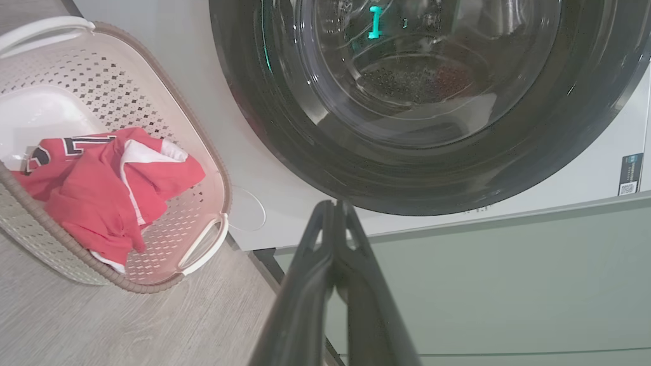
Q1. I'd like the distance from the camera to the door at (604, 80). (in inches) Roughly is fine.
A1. 13

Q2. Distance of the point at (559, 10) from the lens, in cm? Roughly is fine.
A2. 33

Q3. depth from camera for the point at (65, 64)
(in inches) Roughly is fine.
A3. 17

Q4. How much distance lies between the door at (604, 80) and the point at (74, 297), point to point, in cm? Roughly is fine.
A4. 72

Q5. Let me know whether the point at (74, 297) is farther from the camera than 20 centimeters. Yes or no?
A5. Yes

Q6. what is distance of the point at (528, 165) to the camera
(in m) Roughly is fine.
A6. 0.40

